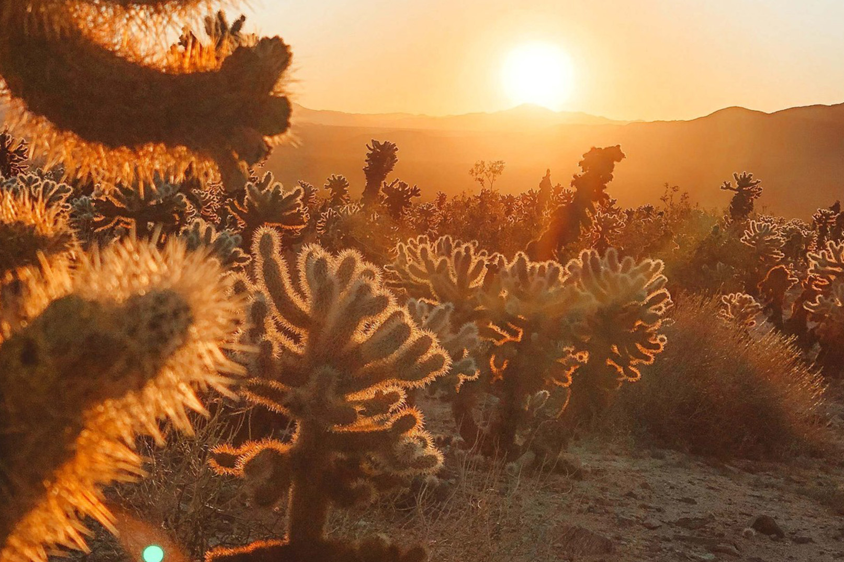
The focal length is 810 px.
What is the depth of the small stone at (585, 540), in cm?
466.8
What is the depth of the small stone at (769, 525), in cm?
532.8
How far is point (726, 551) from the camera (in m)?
4.961
